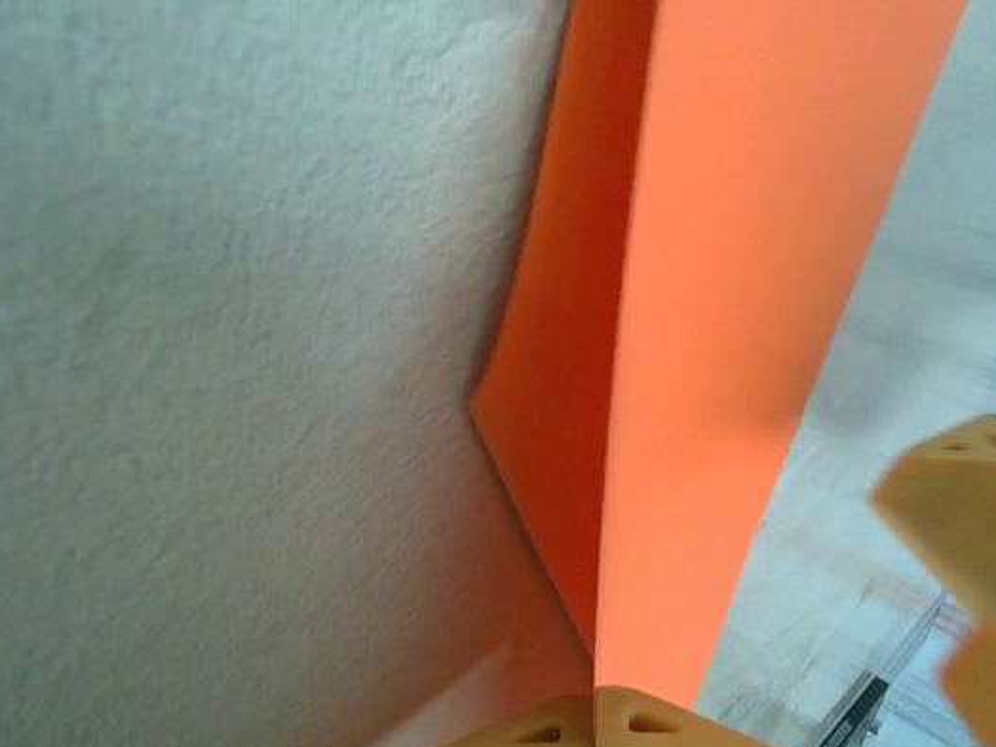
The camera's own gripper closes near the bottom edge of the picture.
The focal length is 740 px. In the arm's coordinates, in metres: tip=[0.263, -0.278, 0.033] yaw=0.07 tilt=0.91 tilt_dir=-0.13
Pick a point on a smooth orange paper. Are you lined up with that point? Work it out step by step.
Smooth orange paper: pixel (784, 105)
Spot straight below the gripper: (487, 650)
Gap right in the image ~ 0.060 m
Gap up in the image ~ 0.063 m
Image right, in the arm's axes = (cos(yaw), sin(yaw)) = (cos(0.07), sin(0.07)) = (0.998, 0.070)
Image up, in the arm's axes = (-sin(yaw), cos(yaw)) = (-0.070, 0.998)
Move = gap right * image right + gap up * image up = 0.060 * (0.998, 0.070) + 0.063 * (-0.070, 0.998) = (0.055, 0.067) m
New position = tip + move = (0.263, -0.278) + (0.055, 0.067) = (0.318, -0.211) m
Distance to move = sqrt(0.055**2 + 0.067**2) = 0.087 m
Lined up (within 0.02 m)? 0.087 >= 0.02, so no
